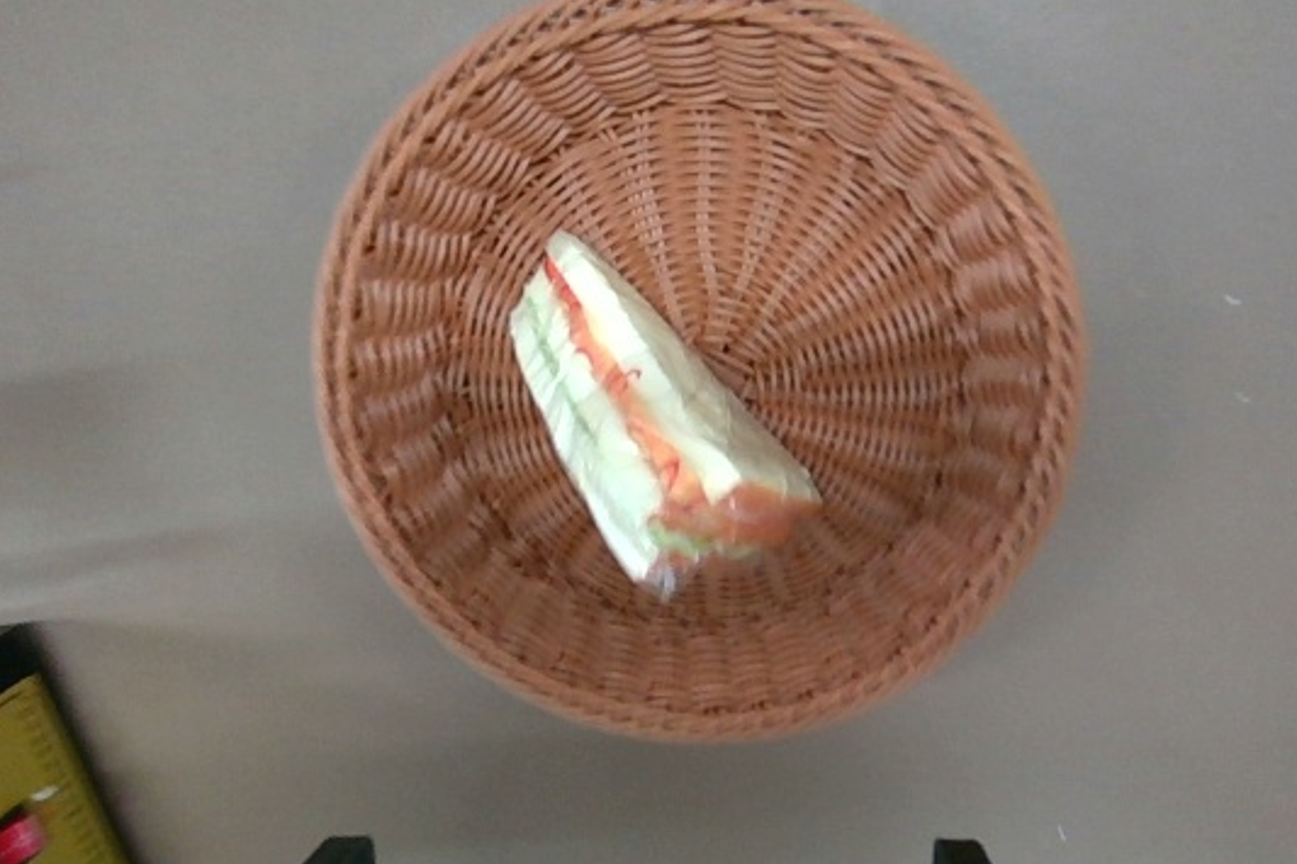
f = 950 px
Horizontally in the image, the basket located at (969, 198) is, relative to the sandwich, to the right.
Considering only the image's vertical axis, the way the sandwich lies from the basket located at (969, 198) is down.
